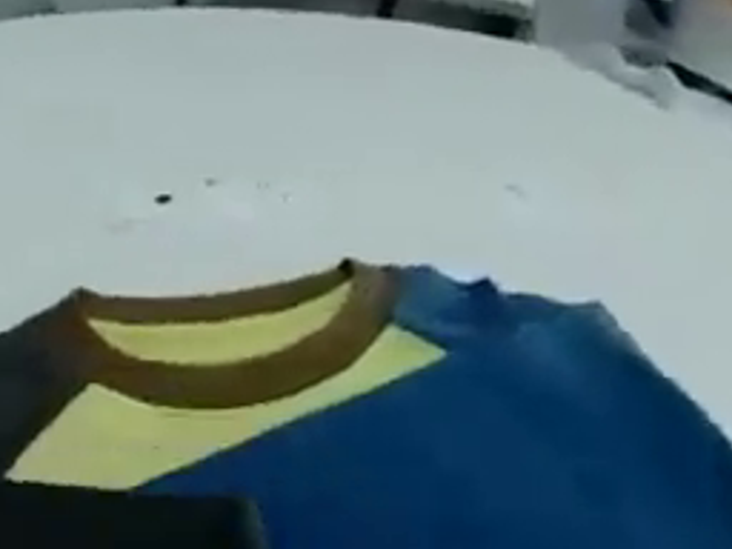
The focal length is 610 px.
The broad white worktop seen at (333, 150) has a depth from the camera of 40.2 centimetres.
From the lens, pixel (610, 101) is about 75.7 centimetres away.
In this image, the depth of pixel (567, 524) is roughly 17.7 centimetres.
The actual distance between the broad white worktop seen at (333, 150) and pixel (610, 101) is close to 52.2 centimetres.
